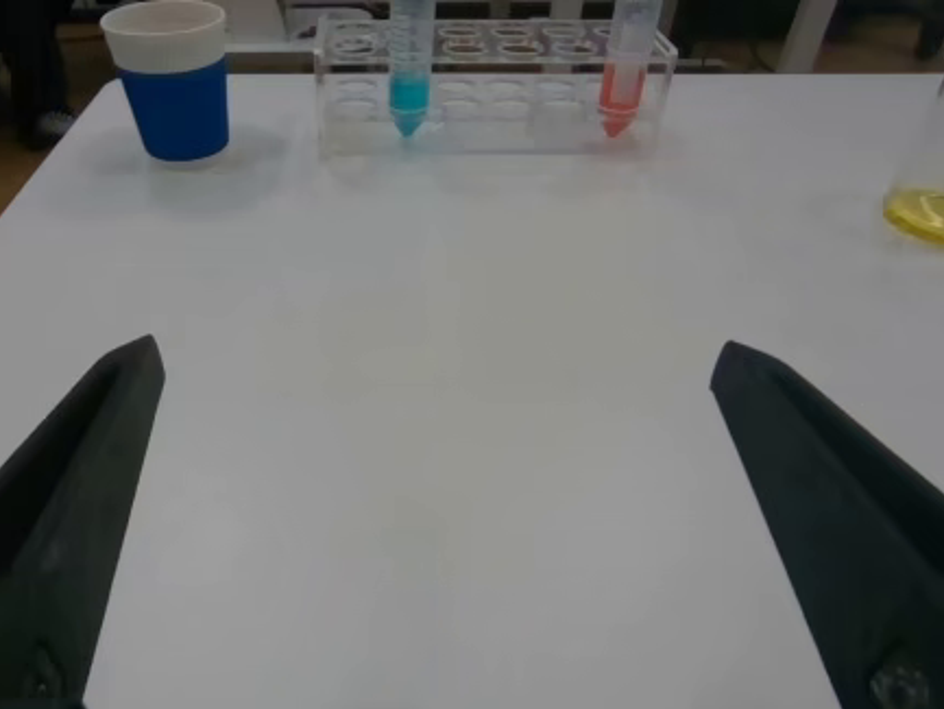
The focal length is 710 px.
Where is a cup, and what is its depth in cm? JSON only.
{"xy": [164, 33], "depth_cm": 41.6}
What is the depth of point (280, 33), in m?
1.990
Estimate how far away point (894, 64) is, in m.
2.708
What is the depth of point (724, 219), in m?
0.440
